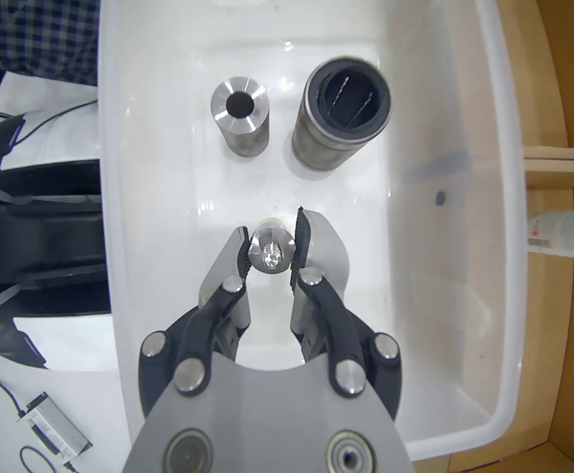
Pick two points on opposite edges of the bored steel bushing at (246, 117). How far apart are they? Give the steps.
Physical size ~ 3.6 cm
Endpoints: (213, 117), (268, 117)
Size in the image = 268 - 213 = 55 px
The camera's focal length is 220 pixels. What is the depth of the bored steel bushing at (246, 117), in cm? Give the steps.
Distance = focal length * physical size / size in the image = 220 * 3.6 / 55 = 14.4 cm
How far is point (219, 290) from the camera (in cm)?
8.5
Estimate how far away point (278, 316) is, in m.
0.194
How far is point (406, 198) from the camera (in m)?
0.174
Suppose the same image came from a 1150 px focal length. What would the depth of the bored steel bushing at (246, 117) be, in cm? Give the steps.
Distance = focal length * physical size / size in the image = 1150 * 3.6 / 55 = 75.3 cm
